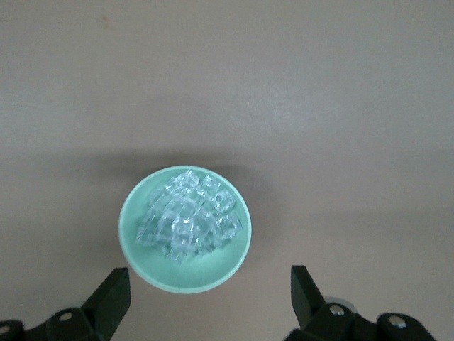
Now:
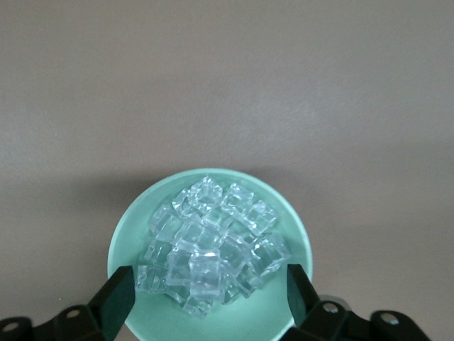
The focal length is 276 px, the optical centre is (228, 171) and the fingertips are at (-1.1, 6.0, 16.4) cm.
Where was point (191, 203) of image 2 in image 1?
[176, 187]
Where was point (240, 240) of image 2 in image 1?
[209, 214]
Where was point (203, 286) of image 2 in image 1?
[181, 241]
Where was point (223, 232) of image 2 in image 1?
[197, 208]
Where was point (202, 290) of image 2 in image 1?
[180, 244]
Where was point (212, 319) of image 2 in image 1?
[185, 264]
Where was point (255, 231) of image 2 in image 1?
[218, 209]
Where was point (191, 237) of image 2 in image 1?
[175, 209]
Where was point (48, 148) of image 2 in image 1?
[76, 136]
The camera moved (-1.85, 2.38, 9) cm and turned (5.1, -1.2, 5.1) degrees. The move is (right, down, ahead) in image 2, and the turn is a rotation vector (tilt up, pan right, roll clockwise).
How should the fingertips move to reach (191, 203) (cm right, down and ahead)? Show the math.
In image 1: (176, 187)
Lens distortion: small
With the camera's turn undone = (176, 187) rotated by (-5.1, 1.2, -5.1) degrees = (184, 216)
Shift in y = 216 - 203 = 13 px
Pixels from centre = 216 - 171 = 45 px
Depth = (focal length * move down - pixels from centre * move ahead) / shift = (276 * 2.38 - 45 * 9) / 13 = (656.88 - 405) / 13 = 251.88 / 13 = 19.4 cm
Right of the camera = (x - centre x) * depth / focal length = (191 - 228) * 19.4 / 276 = -2.6 cm
Down from the camera = (y - centre y) * depth / focal length = (203 - 171) * 19.4 / 276 = 2.2 cm
Offset = (right, down, depth) - fingertips = (-2.6, 2.2, 19.4) - (-1.1, 6.0, 16.4) = (-1.5, -3.8, 3.0) cm
Would the fingertips close on that exact spot? no
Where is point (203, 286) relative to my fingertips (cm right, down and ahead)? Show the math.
In image 1: (181, 241)
Lens distortion: small, but the point shifts too little to triangulate reliably
Depth: about 20.5 cm
Right of the camera = (x - centre x) * depth / focal length = (203 - 228) * 20.5 / 276 = -1.9 cm
Down from the camera = (y - centre y) * depth / focal length = (286 - 171) * 20.5 / 276 = 8.5 cm
Offset = (right, down, depth) - fingertips = (-1.9, 8.5, 20.5) - (-1.1, 6.0, 16.4) = (-0.8, 2.5, 4.1) cm
Would the fingertips close on that exact spot? no
